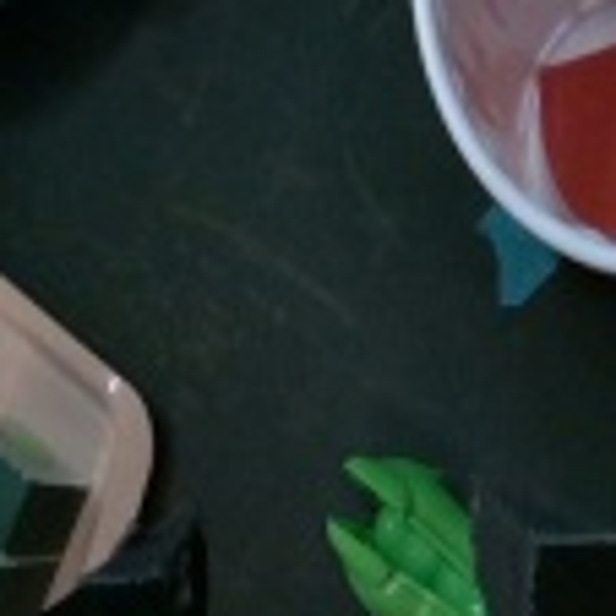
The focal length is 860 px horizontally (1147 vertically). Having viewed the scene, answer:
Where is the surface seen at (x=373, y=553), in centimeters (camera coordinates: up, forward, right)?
(-5.4, 24.5, 1.9)

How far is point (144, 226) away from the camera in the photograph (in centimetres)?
31.6

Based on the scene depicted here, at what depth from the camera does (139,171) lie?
1.049 feet

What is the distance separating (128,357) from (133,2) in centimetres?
10.1

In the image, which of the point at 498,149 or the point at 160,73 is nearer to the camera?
the point at 498,149

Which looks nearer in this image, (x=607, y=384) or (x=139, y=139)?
(x=607, y=384)

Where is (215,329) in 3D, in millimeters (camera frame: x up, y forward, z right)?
(-6, 301, -33)

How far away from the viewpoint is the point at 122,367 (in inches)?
12.24

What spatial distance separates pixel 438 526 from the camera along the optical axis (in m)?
0.243

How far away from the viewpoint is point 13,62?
34.6 centimetres

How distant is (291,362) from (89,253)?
3.44 inches

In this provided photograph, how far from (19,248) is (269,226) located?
0.104 meters

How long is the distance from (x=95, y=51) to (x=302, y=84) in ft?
0.283

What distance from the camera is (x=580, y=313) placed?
0.261m

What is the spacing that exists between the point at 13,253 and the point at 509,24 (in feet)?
0.653

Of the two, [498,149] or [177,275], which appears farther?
[177,275]

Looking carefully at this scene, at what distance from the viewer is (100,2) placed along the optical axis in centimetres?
33.5

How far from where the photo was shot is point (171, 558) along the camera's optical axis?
11.9 cm

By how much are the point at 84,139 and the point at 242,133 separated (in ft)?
0.215

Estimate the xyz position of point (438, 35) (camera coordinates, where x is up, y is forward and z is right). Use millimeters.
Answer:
(39, 170, 25)

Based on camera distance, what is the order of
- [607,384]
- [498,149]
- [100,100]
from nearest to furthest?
[498,149] < [607,384] < [100,100]

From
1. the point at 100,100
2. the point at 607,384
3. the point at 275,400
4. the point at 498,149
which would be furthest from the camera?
the point at 100,100

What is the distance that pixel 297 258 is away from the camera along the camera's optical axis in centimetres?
29.4
